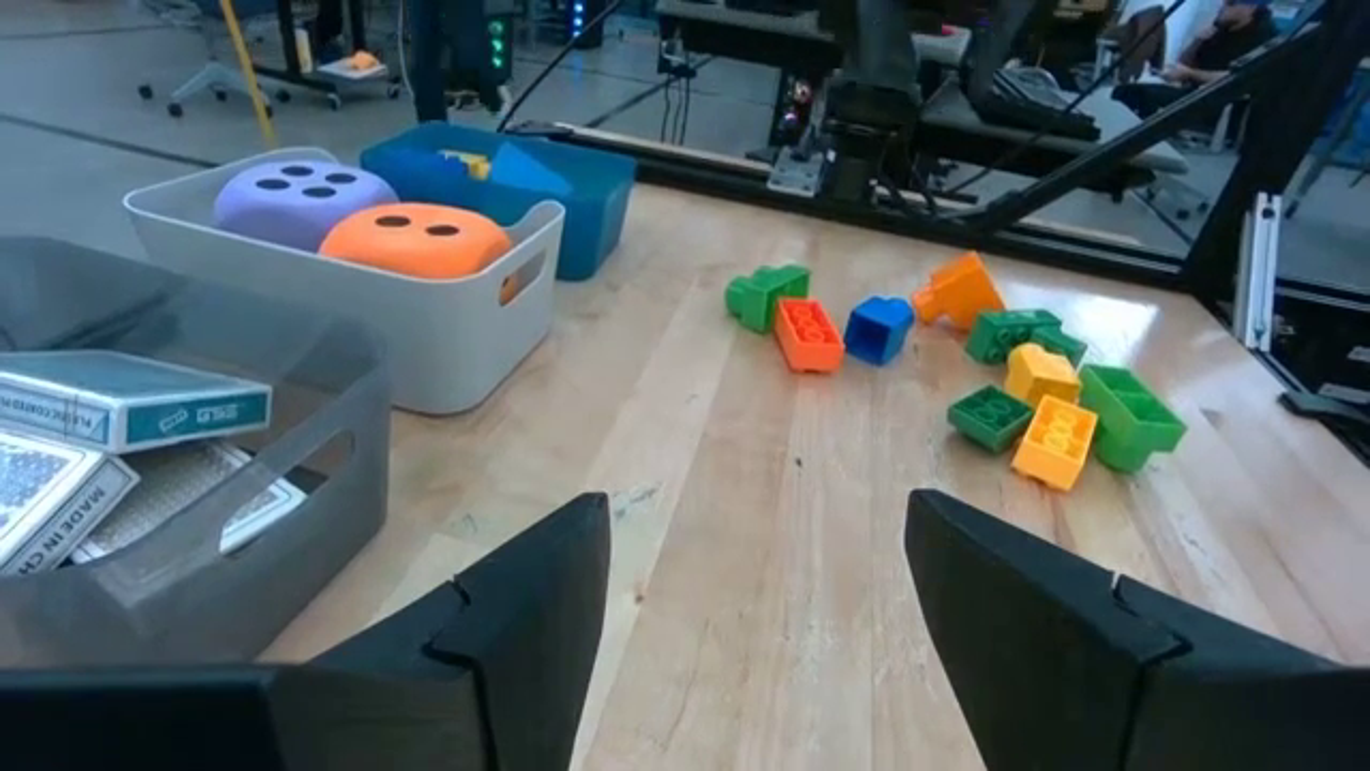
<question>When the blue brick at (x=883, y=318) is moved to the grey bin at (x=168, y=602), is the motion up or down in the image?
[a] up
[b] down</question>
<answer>[b] down</answer>
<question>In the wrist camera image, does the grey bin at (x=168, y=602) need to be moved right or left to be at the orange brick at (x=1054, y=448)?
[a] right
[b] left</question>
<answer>[a] right</answer>
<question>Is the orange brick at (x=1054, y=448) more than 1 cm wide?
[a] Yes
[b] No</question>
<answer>[a] Yes</answer>
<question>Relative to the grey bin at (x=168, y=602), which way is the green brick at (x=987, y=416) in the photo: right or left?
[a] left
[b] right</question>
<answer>[b] right</answer>
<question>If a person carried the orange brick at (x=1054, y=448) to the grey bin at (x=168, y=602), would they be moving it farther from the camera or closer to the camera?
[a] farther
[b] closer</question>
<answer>[b] closer</answer>
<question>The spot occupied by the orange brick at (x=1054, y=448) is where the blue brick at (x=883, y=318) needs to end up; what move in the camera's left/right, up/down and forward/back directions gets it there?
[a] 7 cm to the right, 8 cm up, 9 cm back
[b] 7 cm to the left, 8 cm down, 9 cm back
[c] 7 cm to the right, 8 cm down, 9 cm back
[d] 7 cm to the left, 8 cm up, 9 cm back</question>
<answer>[c] 7 cm to the right, 8 cm down, 9 cm back</answer>
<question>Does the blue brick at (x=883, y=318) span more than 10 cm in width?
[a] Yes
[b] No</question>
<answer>[b] No</answer>
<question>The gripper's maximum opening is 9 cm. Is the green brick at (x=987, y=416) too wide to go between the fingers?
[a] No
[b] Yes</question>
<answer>[a] No</answer>
